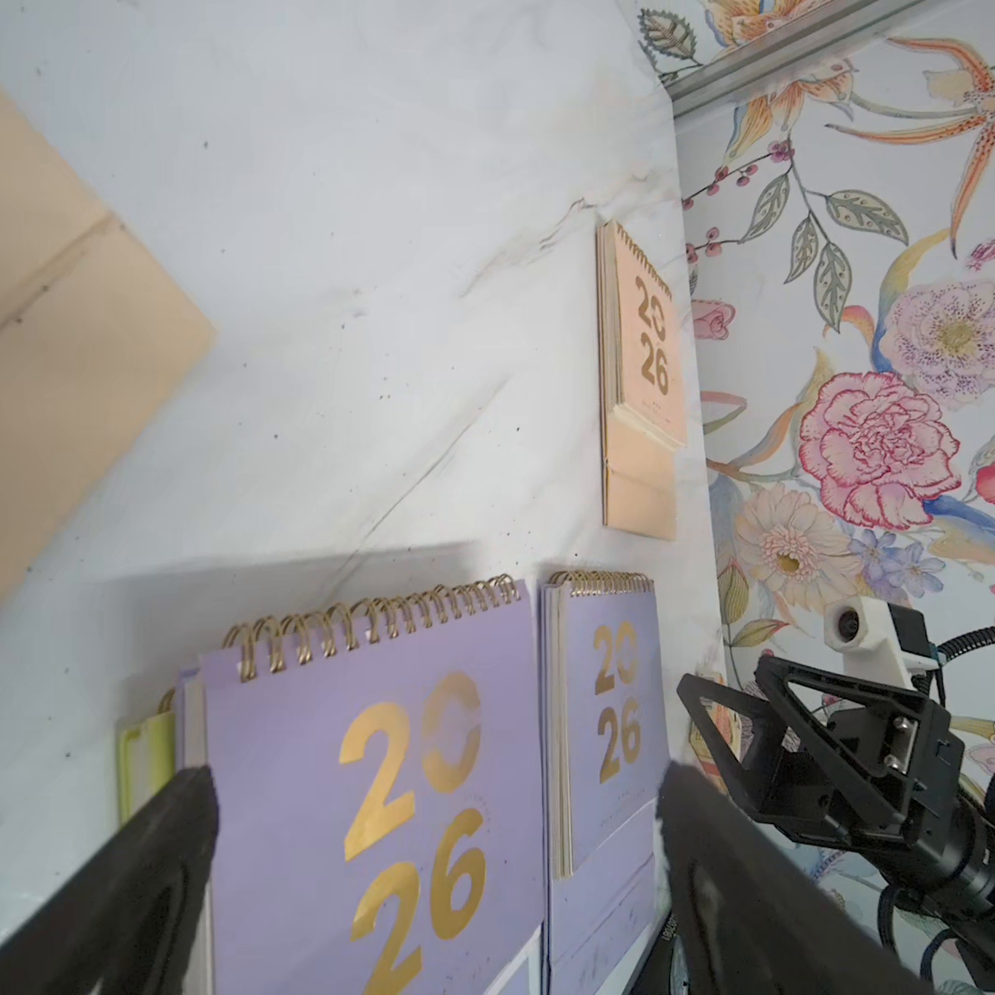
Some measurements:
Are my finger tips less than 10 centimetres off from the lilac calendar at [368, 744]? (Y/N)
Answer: Y.
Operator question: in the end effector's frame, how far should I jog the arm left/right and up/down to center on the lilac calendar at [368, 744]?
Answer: Left 2.1 centimetres and down 4.5 centimetres.
